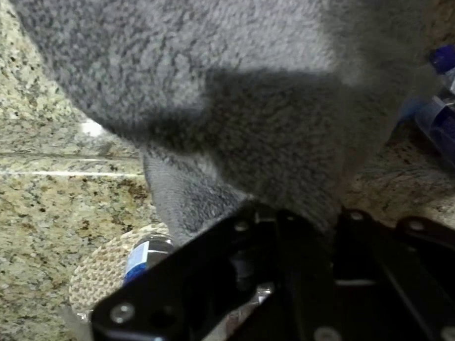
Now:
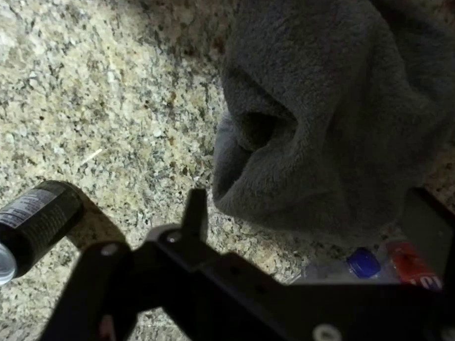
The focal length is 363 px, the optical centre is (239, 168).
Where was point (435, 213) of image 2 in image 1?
on the gripper
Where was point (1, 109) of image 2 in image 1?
out of view
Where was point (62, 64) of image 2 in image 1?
out of view
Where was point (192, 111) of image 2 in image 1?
out of view
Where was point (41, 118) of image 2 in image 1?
out of view
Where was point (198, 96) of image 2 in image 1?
out of view
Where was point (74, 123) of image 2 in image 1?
out of view
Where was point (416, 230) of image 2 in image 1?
on the gripper
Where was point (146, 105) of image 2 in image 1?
out of view
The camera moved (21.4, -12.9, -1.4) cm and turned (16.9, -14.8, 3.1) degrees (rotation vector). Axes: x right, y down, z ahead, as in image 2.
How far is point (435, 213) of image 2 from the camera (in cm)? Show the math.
Match in image 1: it moves with the camera, so can't triangulate
Depth by eye: about 13.6 cm
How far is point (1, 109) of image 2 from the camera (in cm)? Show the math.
Match in image 1: out of view, so can't triangulate
Depth by eye: about 40.9 cm
